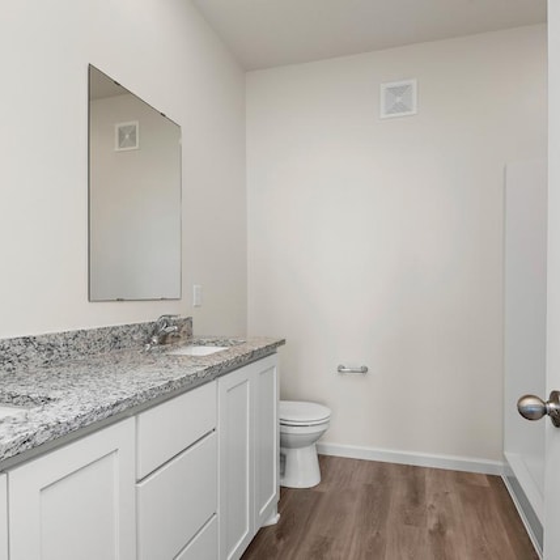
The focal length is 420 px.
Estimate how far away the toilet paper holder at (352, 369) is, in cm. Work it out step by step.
Endpoints: (336, 369), (368, 370)
Real size ≈ 20.9 cm
Size in pixels = sqrt((368 - 336)^2 + (370 - 369)^2) = 32 px
Distance = focal length * real size / size in pixels = 420 * 20.9 / 32 = 274.3 cm
